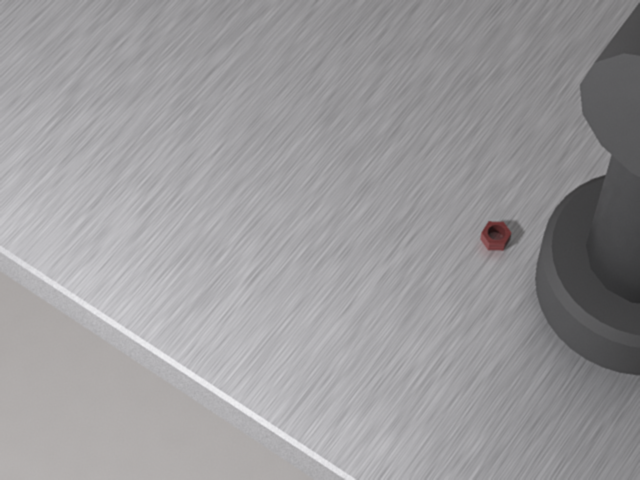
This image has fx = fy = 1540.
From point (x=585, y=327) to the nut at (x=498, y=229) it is 0.082 meters.
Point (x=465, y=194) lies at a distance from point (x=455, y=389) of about 0.108 meters.
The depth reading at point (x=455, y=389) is 0.716 meters.
